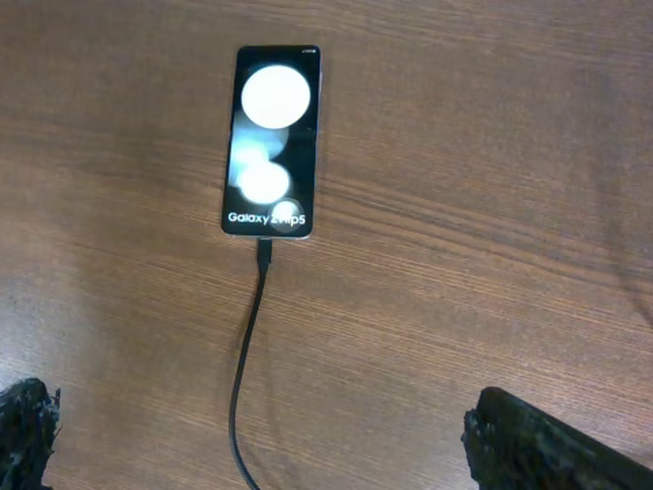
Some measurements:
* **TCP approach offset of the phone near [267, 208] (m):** 0.25
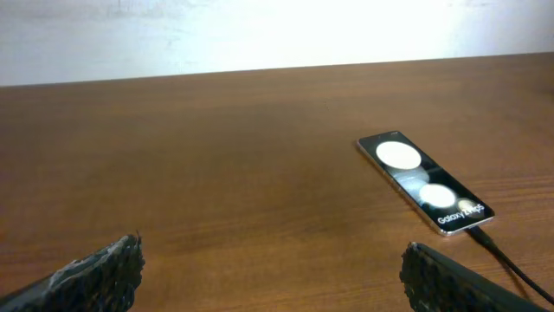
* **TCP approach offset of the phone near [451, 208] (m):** 0.17
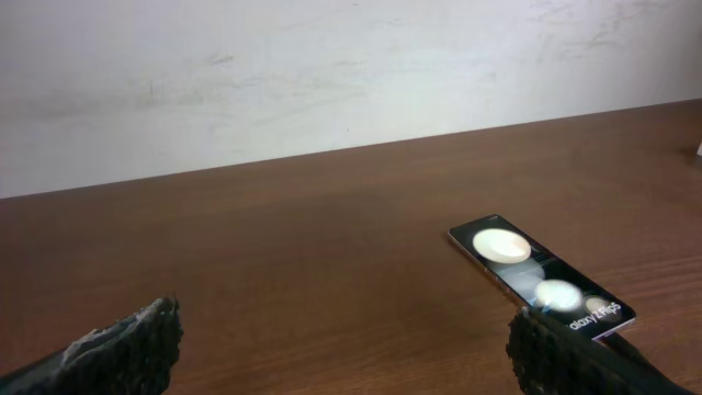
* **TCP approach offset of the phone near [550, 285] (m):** 0.18
